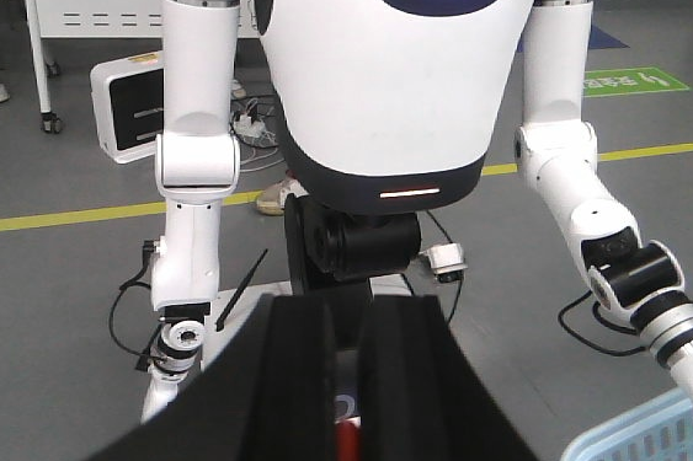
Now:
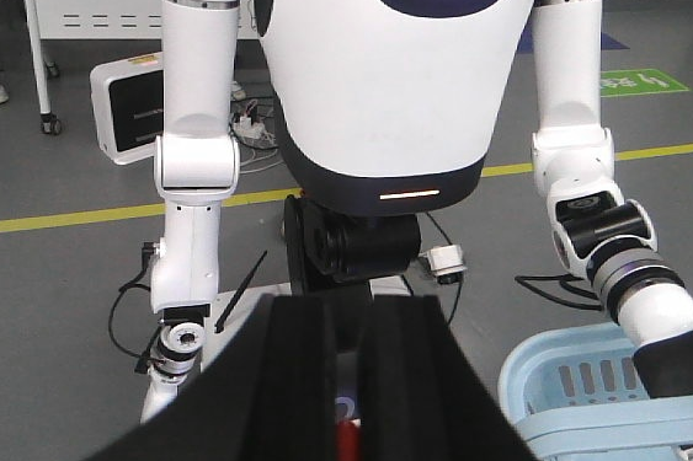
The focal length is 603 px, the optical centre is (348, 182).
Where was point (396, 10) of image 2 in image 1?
[397, 8]
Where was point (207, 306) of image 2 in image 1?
[207, 304]
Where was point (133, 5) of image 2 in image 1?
[134, 4]
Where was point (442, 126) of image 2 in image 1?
[442, 124]
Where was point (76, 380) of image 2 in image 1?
[77, 378]
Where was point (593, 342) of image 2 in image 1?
moved
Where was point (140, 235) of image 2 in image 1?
[141, 233]
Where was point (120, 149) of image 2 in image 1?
[120, 148]
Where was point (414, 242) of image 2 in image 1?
[414, 241]
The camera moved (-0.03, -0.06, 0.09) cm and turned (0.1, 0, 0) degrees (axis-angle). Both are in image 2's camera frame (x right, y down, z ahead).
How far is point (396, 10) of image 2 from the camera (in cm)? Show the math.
In image 1: (397, 8)
Lens distortion: small
Without the rotation = (397, 8) rotated by (-0.1, 0, 0) degrees = (397, 9)
Disparity in x = 397 - 396 = 1 px, too small to triangulate
Depth ≈ 59.8 cm
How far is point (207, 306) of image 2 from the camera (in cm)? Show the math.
In image 1: (207, 304)
Lens distortion: small
Without the rotation = (207, 304) rotated by (-0.1, 0, 0) degrees = (207, 305)
Disparity in y = 305 - 306 = -1 px, too small to triangulate
Depth ≈ 83.9 cm
